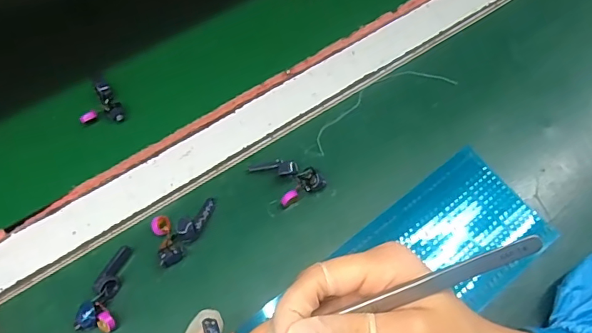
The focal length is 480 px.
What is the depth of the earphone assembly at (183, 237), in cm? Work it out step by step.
Opposite edges: (212, 197), (160, 266)
True size: about 5.7 cm
Size in pixels = sqrt((212 - 160)^2 + (266 - 197)^2) = 86 px
Distance from the camera = focal length * true size / size in pixels = 480 * 5.7 / 86 = 31.8 cm
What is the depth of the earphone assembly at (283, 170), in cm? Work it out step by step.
Opposite edges: (247, 172), (319, 172)
True size: about 5.0 cm
Size in pixels = 319 - 247 = 72 px
Distance from the camera = focal length * true size / size in pixels = 480 * 5.0 / 72 = 33.3 cm
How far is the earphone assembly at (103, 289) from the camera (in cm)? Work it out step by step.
Opposite edges: (123, 245), (104, 332)
True size: about 5.6 cm
Size in pixels = sqrt((123 - 104)^2 + (332 - 245)^2) = 89 px
Distance from the camera = focal length * true size / size in pixels = 480 * 5.6 / 89 = 30.2 cm
